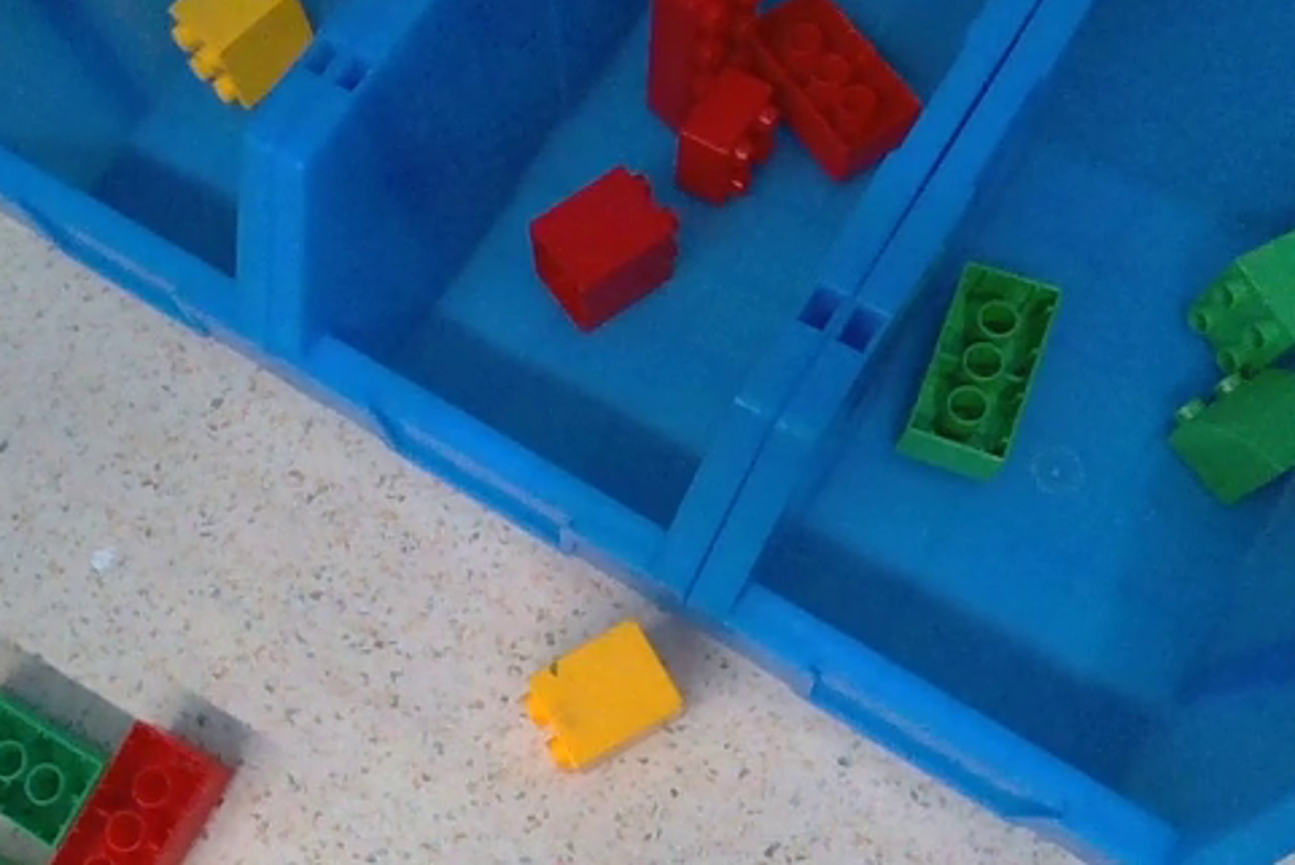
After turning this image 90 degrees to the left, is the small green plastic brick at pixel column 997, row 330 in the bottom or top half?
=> top
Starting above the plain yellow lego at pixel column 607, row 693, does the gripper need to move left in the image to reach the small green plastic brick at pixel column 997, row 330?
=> no
